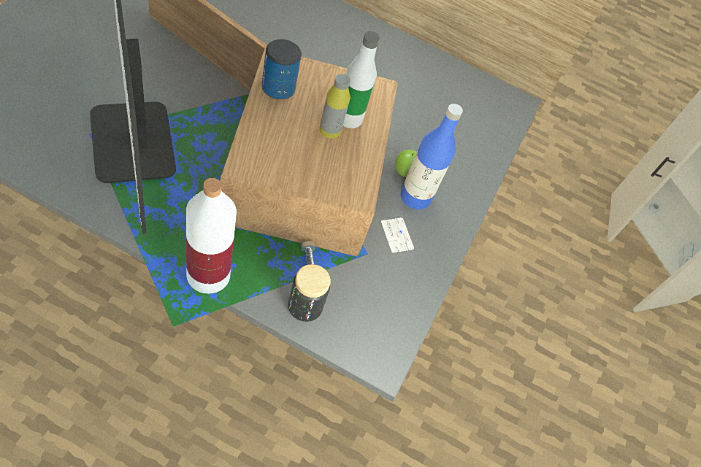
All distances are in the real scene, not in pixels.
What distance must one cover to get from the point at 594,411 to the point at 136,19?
1933 mm

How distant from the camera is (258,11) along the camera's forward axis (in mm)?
1912

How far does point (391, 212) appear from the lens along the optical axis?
64.30 inches

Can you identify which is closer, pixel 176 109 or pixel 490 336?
pixel 176 109

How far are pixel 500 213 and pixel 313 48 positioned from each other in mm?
1287

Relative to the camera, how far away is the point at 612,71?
348.8 cm

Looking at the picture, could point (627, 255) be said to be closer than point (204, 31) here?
No

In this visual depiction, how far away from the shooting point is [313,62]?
5.298ft

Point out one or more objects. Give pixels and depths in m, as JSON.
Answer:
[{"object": "bottle", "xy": [209, 238], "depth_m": 1.261}]

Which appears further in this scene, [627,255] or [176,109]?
[627,255]

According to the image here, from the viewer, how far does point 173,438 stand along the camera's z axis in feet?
7.080

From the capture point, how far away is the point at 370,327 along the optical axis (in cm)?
146.5

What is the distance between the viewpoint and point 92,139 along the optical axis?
61.98 inches

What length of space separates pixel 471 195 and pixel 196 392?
3.671 feet

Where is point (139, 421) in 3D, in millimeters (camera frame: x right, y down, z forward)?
(-642, 573, 2167)

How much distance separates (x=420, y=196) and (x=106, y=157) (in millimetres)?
700

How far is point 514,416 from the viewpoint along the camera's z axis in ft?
7.900

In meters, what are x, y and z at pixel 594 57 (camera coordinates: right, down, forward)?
(1.206, -0.873, 3.523)
